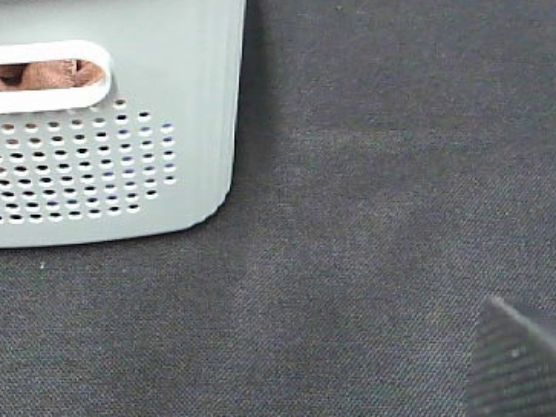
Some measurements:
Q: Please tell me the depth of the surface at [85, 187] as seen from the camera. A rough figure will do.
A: Somewhere near 372 mm.
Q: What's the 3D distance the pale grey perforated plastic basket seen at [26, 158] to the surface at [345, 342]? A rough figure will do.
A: It's about 185 mm.
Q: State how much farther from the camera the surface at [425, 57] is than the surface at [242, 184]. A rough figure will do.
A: Depth difference is 76 mm.
